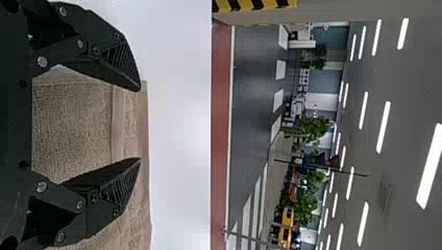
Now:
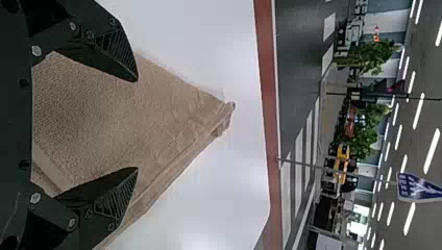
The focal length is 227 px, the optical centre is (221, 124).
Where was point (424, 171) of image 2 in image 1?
[358, 242]
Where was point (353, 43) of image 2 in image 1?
[297, 116]
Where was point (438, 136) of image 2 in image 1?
[367, 209]
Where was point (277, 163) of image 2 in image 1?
[223, 235]
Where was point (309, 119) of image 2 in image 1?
[257, 185]
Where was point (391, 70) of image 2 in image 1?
[327, 142]
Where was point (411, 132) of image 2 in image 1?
[345, 203]
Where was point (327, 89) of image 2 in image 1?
[275, 155]
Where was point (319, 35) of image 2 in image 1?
[270, 106]
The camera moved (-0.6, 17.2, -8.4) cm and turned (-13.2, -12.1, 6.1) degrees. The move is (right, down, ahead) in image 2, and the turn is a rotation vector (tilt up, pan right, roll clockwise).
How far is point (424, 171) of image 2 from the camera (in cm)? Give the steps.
Match in image 1: (358, 242)
Lens distortion: small
Without the rotation = (358, 242) rotated by (13.2, 12.1, -6.1) degrees = (428, 177)
Parallax in y = 177 - 171 = 6 px, too small to triangulate
Estimated depth: about 570.1 cm
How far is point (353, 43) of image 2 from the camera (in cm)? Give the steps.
Match in image 1: (297, 116)
Lens distortion: small
Without the rotation = (297, 116) rotated by (13.2, 12.1, -6.1) degrees = (356, 46)
Parallax in x = 356 - 353 = 3 px, too small to triangulate
Estimated depth: about 811.0 cm
